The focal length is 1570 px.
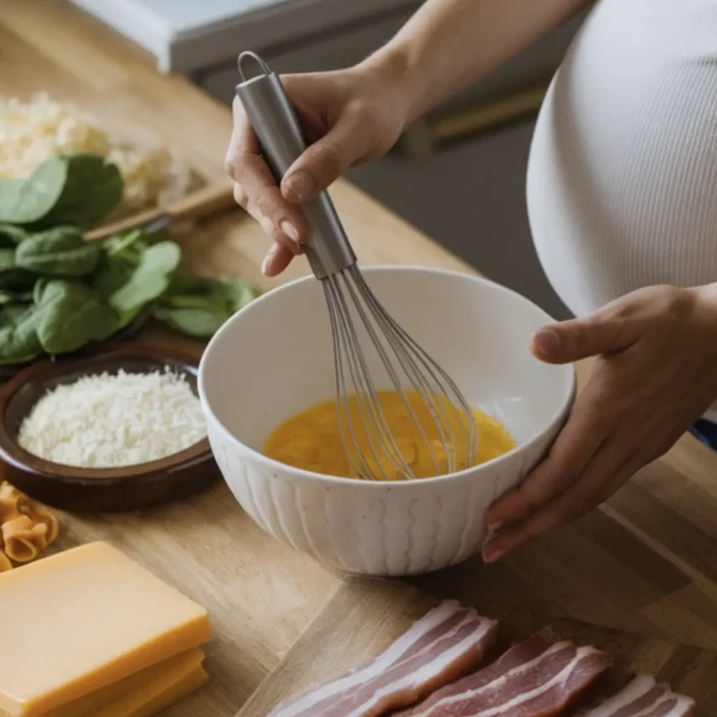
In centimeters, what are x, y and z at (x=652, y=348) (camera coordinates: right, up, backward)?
(18, 1, -96)

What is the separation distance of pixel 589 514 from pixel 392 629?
20 centimetres

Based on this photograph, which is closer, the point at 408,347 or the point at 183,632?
the point at 183,632

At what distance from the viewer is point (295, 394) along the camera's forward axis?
116cm

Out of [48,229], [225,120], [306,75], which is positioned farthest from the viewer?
[225,120]

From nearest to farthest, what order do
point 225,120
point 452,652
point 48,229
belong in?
1. point 452,652
2. point 48,229
3. point 225,120

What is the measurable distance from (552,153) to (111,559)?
1.52 ft

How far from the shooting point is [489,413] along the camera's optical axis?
117 centimetres

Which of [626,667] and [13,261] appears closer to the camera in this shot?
[626,667]

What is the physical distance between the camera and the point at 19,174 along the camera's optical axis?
4.70 ft

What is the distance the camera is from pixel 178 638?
97 centimetres

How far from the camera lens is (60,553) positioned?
1049 mm

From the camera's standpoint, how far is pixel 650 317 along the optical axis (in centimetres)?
95

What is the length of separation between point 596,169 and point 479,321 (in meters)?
0.14

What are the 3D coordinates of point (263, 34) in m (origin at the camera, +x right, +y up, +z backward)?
(-0.11, 0.36, -1.76)

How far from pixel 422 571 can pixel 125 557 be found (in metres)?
0.20

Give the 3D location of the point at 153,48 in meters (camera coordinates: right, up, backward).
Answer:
(-0.22, 0.34, -1.72)

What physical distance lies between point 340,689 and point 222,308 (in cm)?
46

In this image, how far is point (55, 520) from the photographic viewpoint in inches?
43.9

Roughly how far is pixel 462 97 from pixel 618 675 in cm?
107

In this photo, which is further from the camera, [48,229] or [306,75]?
[48,229]

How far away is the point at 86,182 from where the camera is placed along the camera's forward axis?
4.54ft

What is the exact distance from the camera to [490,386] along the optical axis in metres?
1.18
